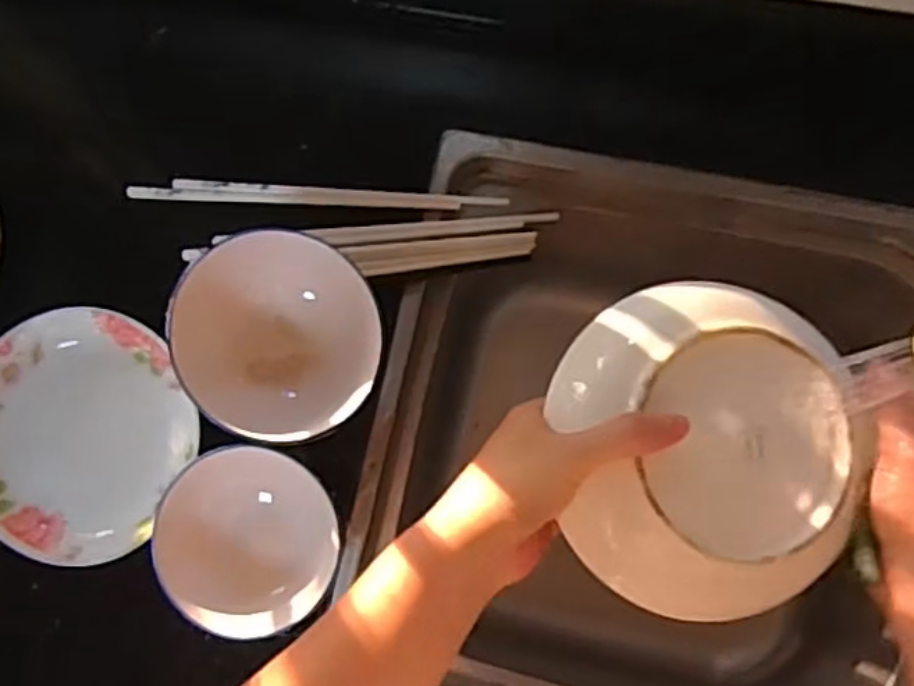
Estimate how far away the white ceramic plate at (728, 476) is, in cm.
43.7
